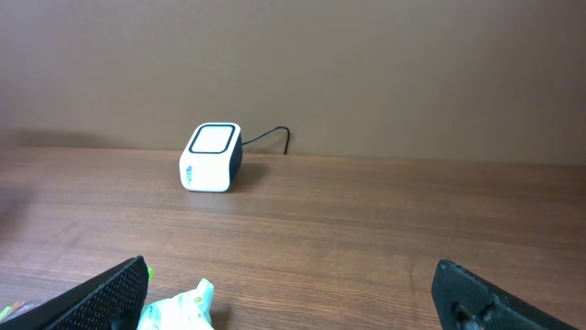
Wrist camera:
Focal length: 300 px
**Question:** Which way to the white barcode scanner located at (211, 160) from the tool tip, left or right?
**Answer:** My answer: left.

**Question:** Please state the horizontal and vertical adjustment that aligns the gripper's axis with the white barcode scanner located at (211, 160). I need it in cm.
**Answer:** Move 13.4 cm to the left and 12.8 cm down.

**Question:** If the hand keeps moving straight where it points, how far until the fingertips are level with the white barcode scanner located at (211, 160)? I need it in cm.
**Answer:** Around 37.7 cm to go.

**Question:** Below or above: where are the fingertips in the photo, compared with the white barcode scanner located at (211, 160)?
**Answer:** The fingertips appear below the white barcode scanner located at (211, 160) in the photo.

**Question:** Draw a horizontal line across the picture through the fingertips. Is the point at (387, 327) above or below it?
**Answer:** The point at (387, 327) appears below the fingertips in the picture.

